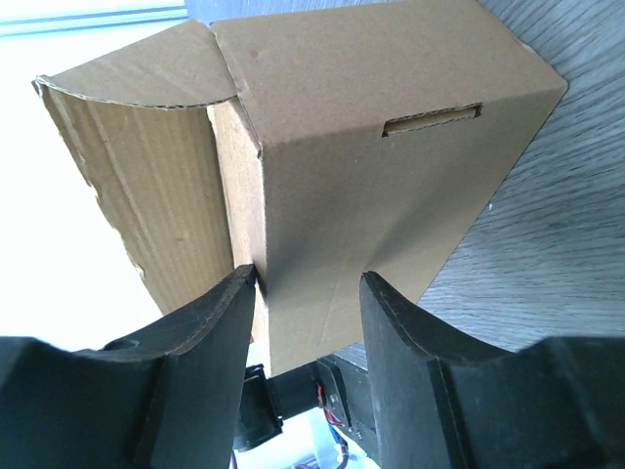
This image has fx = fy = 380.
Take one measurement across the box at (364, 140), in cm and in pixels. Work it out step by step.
Physical size ≈ 15.3 cm
Edge pixels: (124, 239), (548, 65)
Size in the image = √((548 - 124)² + (239 - 65)²) = 458 px
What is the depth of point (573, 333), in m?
0.127
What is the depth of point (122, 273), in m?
0.736
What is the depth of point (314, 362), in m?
0.493
